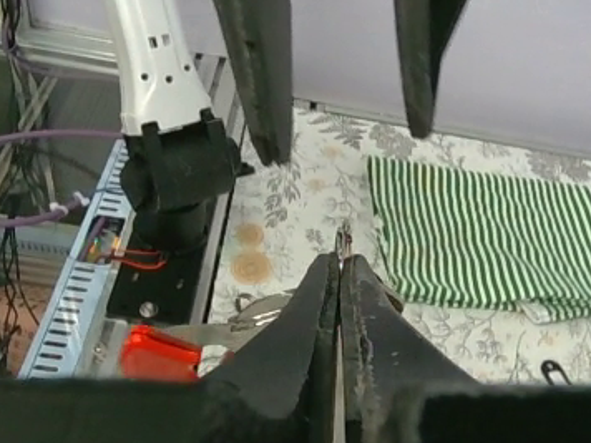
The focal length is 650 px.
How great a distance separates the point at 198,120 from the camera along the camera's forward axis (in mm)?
518

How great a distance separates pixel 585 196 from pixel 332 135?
0.312 m

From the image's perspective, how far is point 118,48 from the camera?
49.5 cm

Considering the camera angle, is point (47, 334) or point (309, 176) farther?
point (309, 176)

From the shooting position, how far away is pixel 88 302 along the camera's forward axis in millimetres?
576

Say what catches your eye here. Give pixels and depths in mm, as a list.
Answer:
- green-and-white striped cloth [498, 234]: 692 mm

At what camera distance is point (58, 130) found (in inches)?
29.02

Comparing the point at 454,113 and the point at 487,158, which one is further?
the point at 454,113

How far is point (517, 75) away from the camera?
813mm

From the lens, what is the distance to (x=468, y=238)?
683 mm

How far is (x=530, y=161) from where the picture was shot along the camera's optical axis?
0.796 metres

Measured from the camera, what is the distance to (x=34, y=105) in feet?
2.518

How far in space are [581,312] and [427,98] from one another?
1.848 ft

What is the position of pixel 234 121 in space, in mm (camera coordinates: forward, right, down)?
(760, -69, -117)

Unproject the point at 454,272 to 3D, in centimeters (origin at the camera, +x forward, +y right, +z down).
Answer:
(64.6, 15.9, 5.1)

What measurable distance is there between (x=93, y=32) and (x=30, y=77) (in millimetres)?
94

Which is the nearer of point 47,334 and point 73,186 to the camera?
point 47,334

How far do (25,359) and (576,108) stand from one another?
71.5 cm
